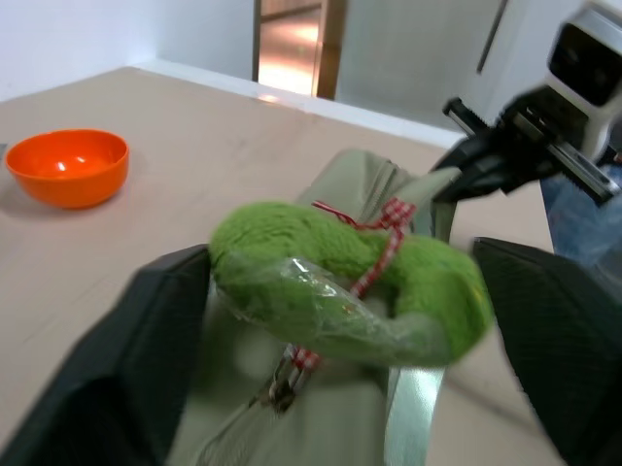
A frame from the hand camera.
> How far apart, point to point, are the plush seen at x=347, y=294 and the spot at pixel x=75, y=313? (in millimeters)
About 277 millimeters.
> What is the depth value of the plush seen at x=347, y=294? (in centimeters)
About 9.8 centimeters.
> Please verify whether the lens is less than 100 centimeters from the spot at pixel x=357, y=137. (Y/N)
Y.
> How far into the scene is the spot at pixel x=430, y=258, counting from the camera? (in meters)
About 0.111 meters.
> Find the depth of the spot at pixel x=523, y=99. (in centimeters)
About 23.2 centimeters.
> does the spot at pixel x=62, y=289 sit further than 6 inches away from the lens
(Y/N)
Y.
